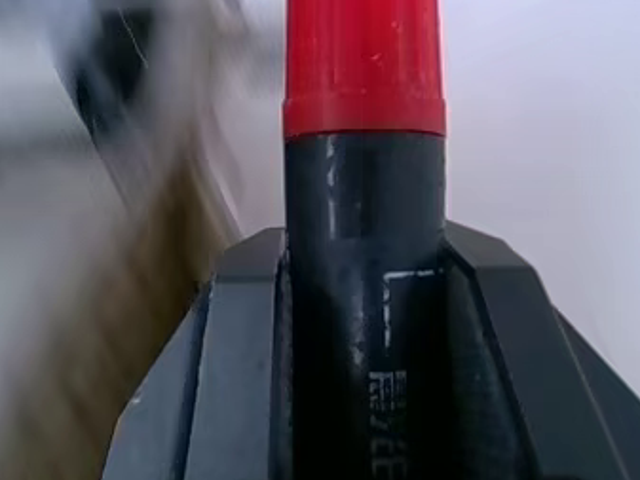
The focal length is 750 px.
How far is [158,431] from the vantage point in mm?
63

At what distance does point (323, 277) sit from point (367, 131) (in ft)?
0.053

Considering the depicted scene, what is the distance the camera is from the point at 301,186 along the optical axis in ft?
0.268

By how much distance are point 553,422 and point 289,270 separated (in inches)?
1.31

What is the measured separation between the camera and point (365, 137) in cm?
7.8

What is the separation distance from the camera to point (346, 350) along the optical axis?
78 millimetres

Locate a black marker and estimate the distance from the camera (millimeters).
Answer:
(361, 302), 78 millimeters

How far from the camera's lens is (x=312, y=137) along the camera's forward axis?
0.080 metres

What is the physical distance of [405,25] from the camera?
0.080 m

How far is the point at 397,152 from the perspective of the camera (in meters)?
0.078

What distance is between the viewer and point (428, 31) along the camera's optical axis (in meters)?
0.083

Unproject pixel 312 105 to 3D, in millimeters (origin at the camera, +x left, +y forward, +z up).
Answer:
(1, 81, 15)

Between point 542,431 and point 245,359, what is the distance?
2.5 cm

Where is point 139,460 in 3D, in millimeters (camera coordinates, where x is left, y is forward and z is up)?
(15, 61, -18)
